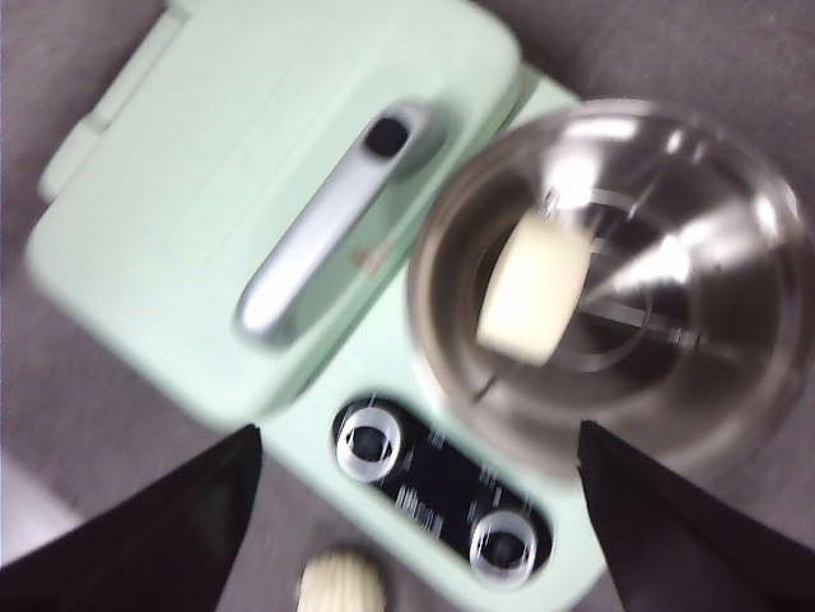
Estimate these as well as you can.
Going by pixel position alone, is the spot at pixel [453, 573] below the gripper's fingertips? yes
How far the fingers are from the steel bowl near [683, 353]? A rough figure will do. 7 in
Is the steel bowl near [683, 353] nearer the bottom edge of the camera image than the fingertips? no
